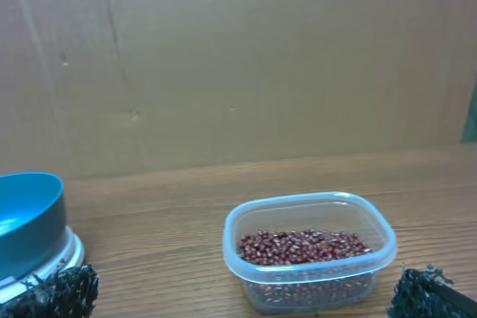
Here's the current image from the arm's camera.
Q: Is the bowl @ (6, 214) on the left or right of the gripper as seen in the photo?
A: left
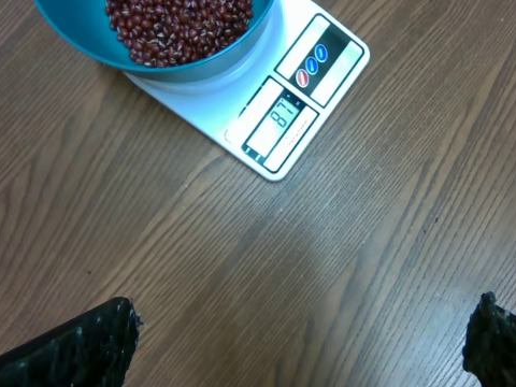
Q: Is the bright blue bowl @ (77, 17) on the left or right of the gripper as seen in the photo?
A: left
